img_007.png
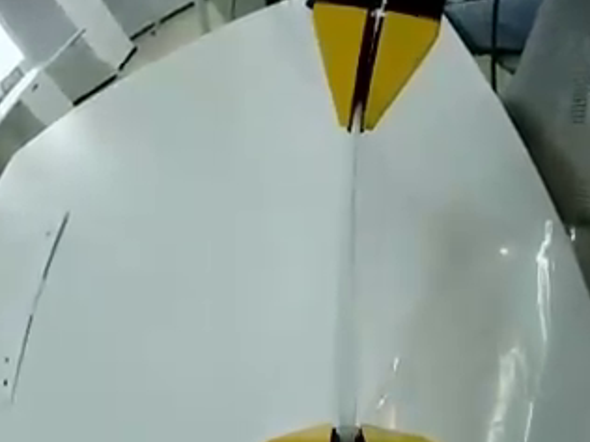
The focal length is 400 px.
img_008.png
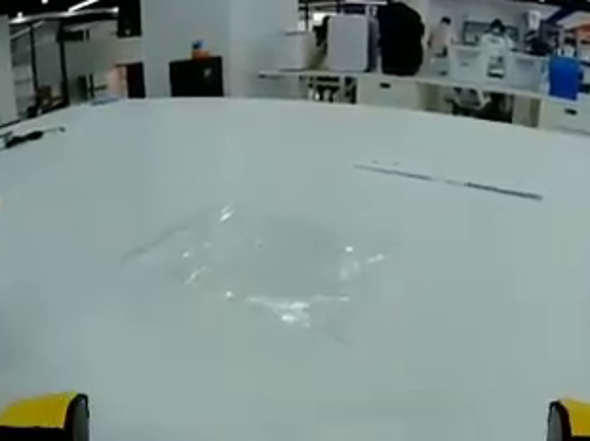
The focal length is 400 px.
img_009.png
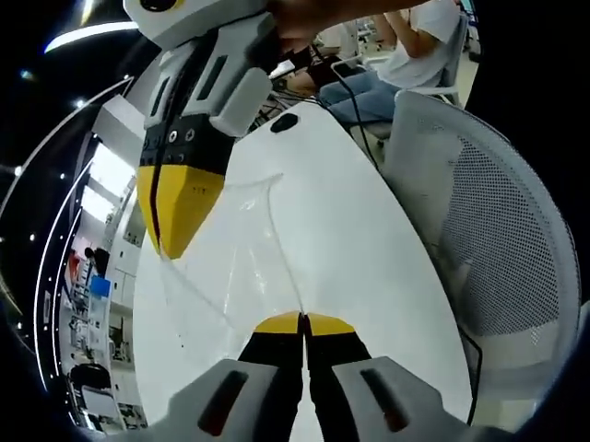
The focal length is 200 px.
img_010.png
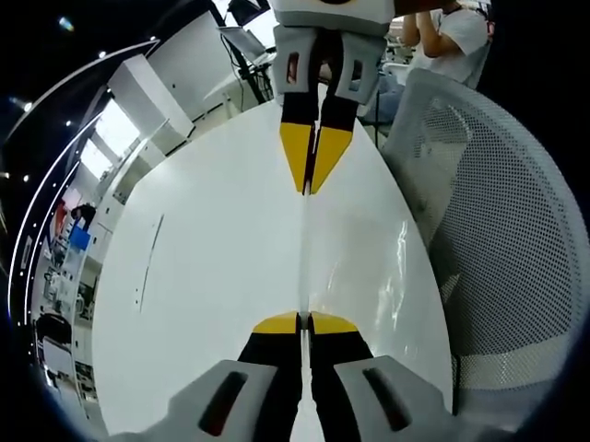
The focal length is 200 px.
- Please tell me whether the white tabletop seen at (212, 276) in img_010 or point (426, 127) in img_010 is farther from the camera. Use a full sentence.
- From the camera's viewpoint, the farther of the white tabletop seen at (212, 276) in img_010 and point (426, 127) in img_010 is the white tabletop seen at (212, 276) in img_010.
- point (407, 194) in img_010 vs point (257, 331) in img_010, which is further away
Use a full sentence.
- Measured from the camera, the farther of point (407, 194) in img_010 and point (257, 331) in img_010 is point (407, 194) in img_010.
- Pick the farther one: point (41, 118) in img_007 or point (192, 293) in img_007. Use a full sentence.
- Of point (41, 118) in img_007 and point (192, 293) in img_007, the one with the larger depth is point (41, 118) in img_007.
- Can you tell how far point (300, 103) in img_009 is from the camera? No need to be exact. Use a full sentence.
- The estimated depth of point (300, 103) in img_009 from the camera is 64 centimeters.
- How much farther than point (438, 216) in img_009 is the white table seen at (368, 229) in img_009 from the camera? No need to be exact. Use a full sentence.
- The range offset of the white table seen at (368, 229) in img_009 beyond point (438, 216) in img_009 is 7 centimeters.
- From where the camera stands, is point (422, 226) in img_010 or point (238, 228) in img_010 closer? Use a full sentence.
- Between point (422, 226) in img_010 and point (238, 228) in img_010, the one closer to the camera is point (422, 226) in img_010.
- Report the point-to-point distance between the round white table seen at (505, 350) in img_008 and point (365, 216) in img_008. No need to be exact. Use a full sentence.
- The vector from the round white table seen at (505, 350) in img_008 to point (365, 216) in img_008 has a length of 25 centimeters.
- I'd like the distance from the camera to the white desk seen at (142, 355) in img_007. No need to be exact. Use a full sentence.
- The camera depth at the white desk seen at (142, 355) in img_007 is 31 centimeters.
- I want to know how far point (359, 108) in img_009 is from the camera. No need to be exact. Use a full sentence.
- The camera is separated from point (359, 108) in img_009 by 73 centimeters.
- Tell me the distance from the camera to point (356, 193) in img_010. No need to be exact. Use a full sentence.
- Point (356, 193) in img_010 has a depth from the camera of 29 centimeters.
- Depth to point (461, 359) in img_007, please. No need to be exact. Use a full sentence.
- The z-distance from the camera to point (461, 359) in img_007 is 21 centimeters.
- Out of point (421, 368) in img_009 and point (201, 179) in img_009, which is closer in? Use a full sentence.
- Of the two, point (421, 368) in img_009 and point (201, 179) in img_009, the one nearest the camera is point (201, 179) in img_009.
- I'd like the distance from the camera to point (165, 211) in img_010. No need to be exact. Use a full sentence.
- Point (165, 211) in img_010 has a depth from the camera of 49 centimeters.
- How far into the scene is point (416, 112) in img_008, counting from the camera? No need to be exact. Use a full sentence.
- From the lens, point (416, 112) in img_008 is about 113 centimeters away.
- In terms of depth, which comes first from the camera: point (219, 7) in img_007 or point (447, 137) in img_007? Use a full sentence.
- Between point (447, 137) in img_007 and point (219, 7) in img_007, the nearer to the camera turns out to be point (447, 137) in img_007.
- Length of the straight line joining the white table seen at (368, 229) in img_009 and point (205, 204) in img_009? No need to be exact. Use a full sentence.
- The distance separating the white table seen at (368, 229) in img_009 and point (205, 204) in img_009 is roughly 28 centimeters.
